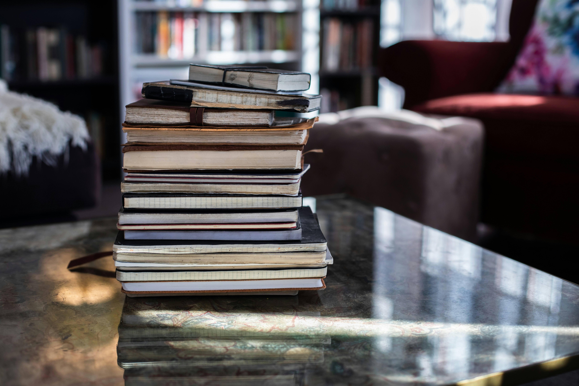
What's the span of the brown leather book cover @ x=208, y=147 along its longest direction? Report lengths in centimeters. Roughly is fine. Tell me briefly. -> Roughly 20 centimetres.
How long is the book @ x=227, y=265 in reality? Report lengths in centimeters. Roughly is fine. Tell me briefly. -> close to 25 centimetres
